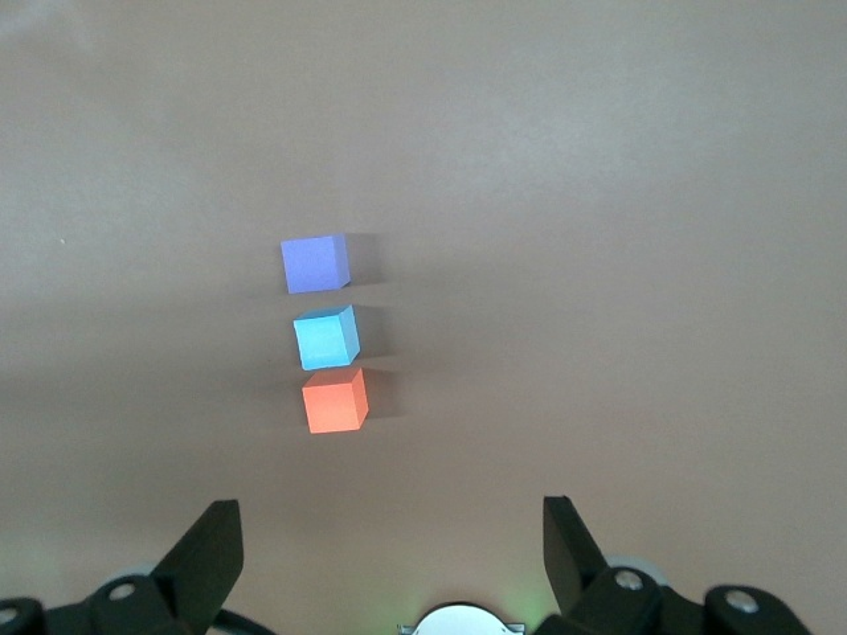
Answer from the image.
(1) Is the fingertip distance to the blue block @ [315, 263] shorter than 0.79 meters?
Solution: yep
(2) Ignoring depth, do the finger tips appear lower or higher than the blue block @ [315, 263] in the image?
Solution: lower
